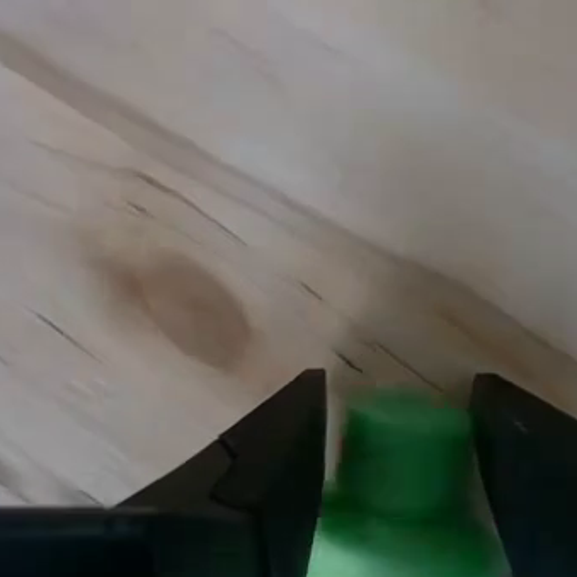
depth of the green bottle located at x=404, y=550 -> Its depth is about 9.1 cm.
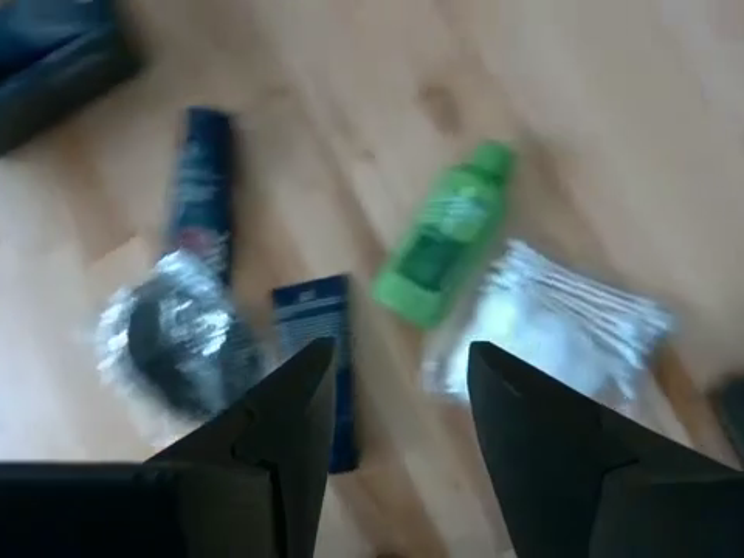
depth of the small green bottle located at x=420, y=278 -> Its depth is about 24.9 cm.
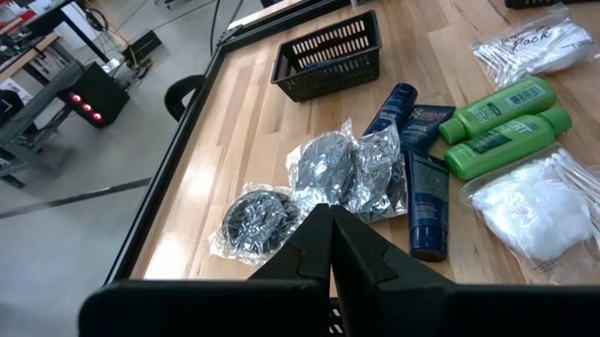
depth of the basket located at x=332, y=73 -> Its depth is about 41.0 cm.
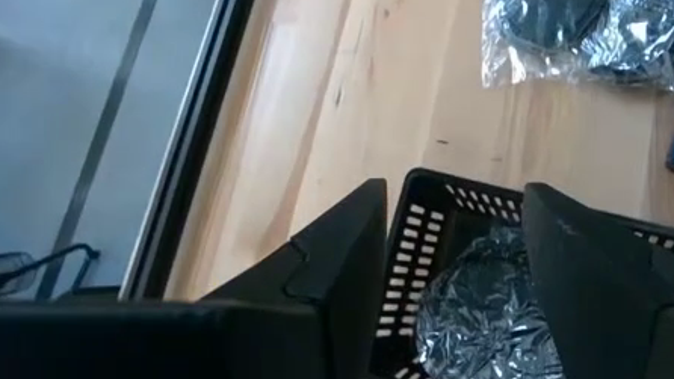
depth of the basket located at x=452, y=206 -> Its depth is about 29.5 cm.
